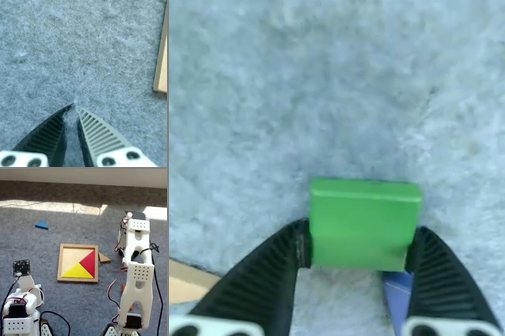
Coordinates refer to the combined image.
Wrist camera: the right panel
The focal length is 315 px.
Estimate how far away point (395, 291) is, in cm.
12.0
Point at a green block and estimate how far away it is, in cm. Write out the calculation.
Pixel: (364, 223)
Edge pixels: (309, 220), (415, 228)
Size in pixels = sqrt((415 - 309)^2 + (228 - 220)^2) = 106 px
Physical size ≈ 3.3 cm
Depth = focal length * physical size / size in pixels = 315 * 3.3 / 106 = 9.8 cm
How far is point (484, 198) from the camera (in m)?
0.104
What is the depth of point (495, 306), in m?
0.137
